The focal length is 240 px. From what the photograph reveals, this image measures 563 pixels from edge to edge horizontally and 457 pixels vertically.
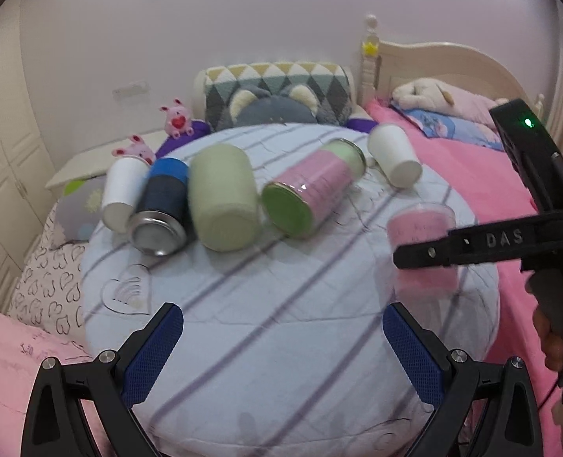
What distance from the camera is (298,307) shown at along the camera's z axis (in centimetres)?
19.1

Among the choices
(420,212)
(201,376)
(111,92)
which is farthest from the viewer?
(111,92)

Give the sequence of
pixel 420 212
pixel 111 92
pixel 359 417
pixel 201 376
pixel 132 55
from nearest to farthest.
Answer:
pixel 359 417 < pixel 201 376 < pixel 420 212 < pixel 132 55 < pixel 111 92

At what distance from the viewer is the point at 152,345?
76 mm

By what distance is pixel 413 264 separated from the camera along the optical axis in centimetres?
14.6

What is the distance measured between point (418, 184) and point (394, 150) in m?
0.068

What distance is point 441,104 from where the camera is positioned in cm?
85.6

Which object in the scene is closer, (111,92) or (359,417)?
(359,417)

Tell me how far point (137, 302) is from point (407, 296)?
247mm

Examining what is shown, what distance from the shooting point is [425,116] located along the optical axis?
858 millimetres

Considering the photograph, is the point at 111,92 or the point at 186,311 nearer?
the point at 186,311

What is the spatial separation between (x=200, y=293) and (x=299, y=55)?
1207 millimetres

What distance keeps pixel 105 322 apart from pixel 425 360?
0.244 meters

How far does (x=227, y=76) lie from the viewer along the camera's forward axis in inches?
35.94

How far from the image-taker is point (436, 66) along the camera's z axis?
910 mm

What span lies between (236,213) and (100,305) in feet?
0.552

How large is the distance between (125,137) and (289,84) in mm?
1045

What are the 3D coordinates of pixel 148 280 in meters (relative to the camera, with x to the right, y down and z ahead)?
(-0.130, 0.050, 0.207)

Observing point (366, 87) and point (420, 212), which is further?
point (366, 87)

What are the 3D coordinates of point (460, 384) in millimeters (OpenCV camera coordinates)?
(52, 45, 45)

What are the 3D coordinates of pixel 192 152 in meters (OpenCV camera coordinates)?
(-0.159, -0.137, 0.400)

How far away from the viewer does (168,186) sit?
23.2 centimetres

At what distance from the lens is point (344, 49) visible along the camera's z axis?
941mm
